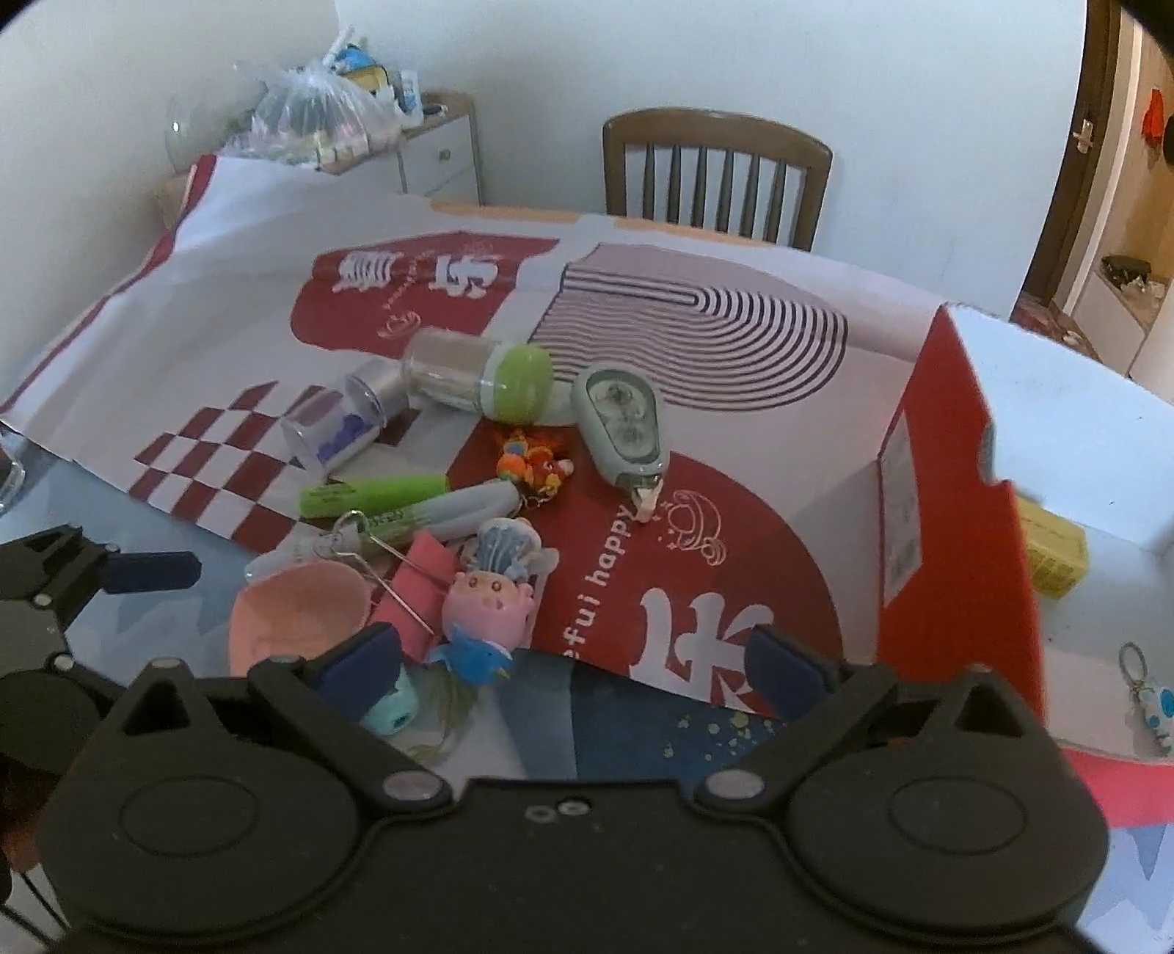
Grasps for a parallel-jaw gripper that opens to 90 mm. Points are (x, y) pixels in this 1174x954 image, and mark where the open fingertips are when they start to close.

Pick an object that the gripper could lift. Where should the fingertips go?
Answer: [[299, 516], [458, 484]]

